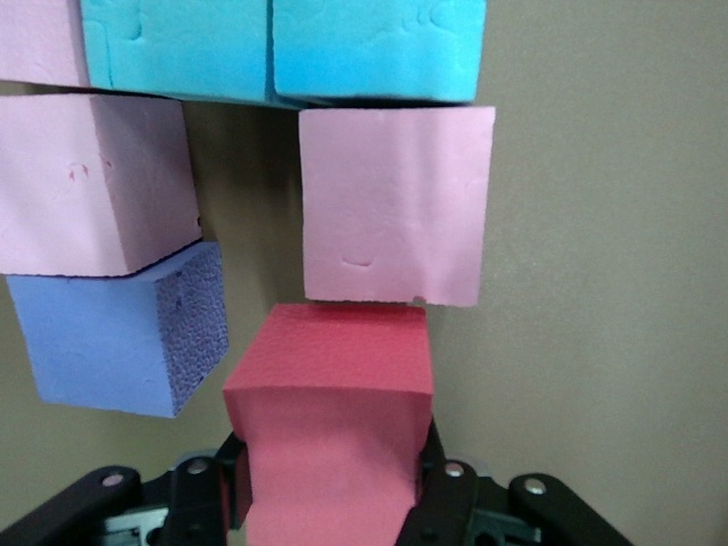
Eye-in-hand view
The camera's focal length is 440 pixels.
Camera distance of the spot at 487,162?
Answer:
About 13.3 cm.
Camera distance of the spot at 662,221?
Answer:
About 18.6 cm.
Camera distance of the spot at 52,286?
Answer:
About 16.6 cm.
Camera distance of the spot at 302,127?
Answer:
About 13.7 cm.
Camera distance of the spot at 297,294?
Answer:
About 21.8 cm.
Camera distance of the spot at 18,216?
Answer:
About 15.7 cm.
